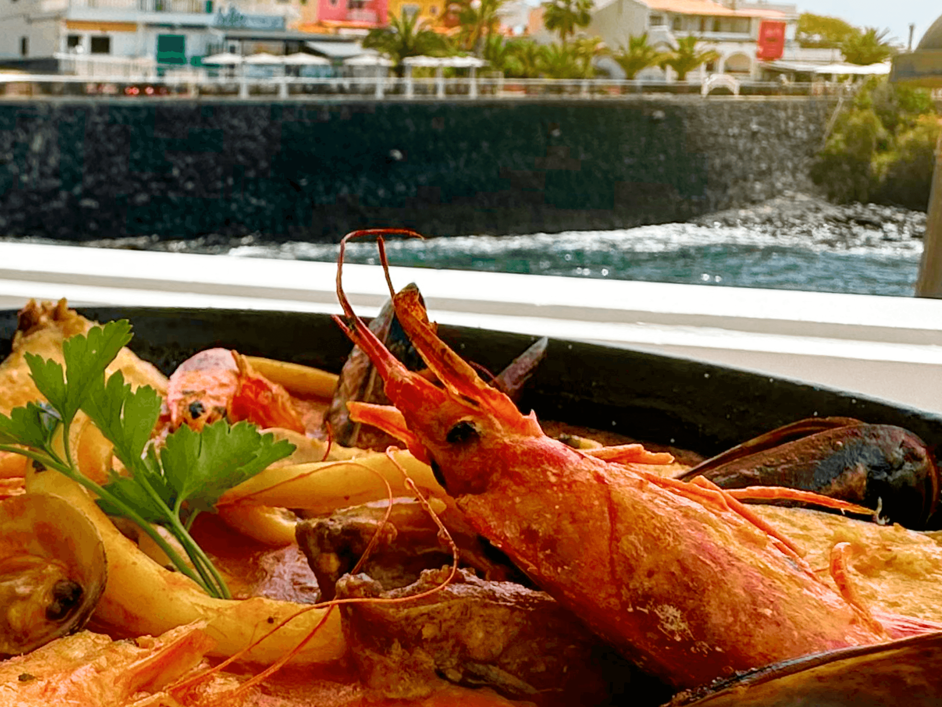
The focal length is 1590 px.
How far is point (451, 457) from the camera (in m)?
0.296
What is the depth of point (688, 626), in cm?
29.1
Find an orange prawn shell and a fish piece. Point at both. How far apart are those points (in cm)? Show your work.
Orange prawn shell: pixel (612, 531), depth: about 29.3 cm
Fish piece: pixel (486, 646), depth: about 29.4 cm
Difference in the image plane: about 3.1 cm
Depth difference = 29.4 - 29.3 = 0.1 cm
Straight-line distance = sqrt(difference in the image plane^2 + depth difference^2) = sqrt(3.1^2 + 0.1^2) = 3.1 cm
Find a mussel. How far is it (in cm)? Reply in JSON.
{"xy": [836, 466], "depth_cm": 30.7}
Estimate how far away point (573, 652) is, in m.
0.294
